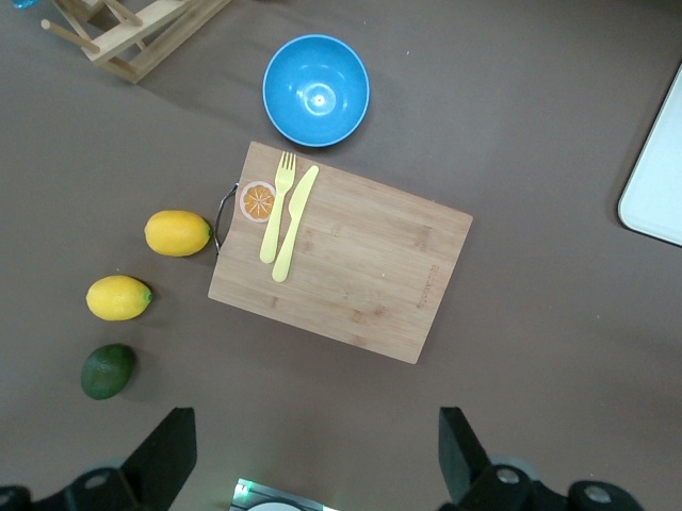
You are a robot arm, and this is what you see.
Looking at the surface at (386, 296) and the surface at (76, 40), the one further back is the surface at (386, 296).
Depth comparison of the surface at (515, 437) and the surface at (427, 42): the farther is the surface at (515, 437).
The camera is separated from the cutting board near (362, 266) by 60cm.
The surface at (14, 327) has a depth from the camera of 64cm.
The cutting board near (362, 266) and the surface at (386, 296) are 6cm apart.
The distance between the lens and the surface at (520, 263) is 61cm.
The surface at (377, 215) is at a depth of 59cm.
